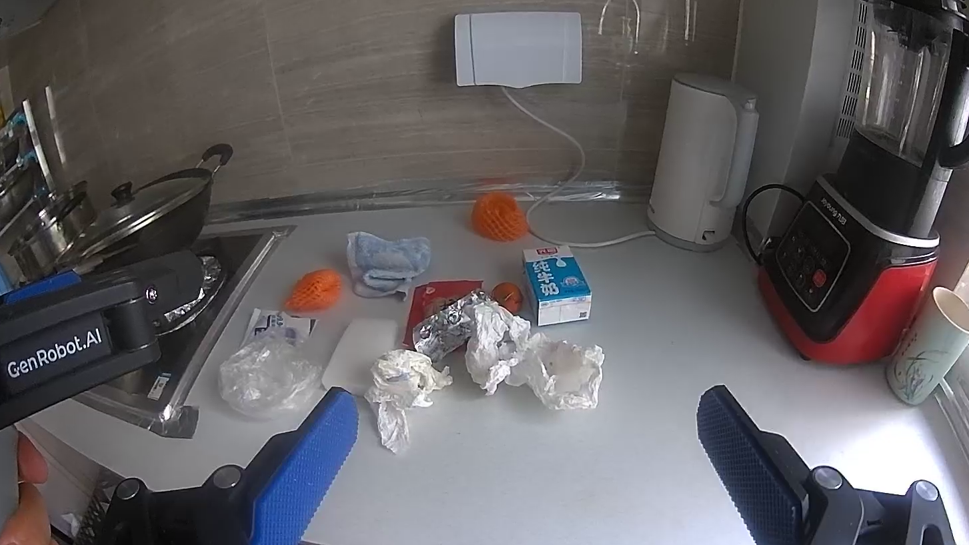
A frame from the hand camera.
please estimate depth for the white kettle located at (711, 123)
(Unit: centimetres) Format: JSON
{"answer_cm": 48.6}
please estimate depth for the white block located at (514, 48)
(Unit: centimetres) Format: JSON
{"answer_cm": 53.0}
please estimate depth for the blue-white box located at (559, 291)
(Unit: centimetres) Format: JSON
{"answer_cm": 47.0}
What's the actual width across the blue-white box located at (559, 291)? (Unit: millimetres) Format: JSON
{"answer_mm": 71}
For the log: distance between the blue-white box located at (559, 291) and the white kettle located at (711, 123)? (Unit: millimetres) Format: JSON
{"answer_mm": 306}
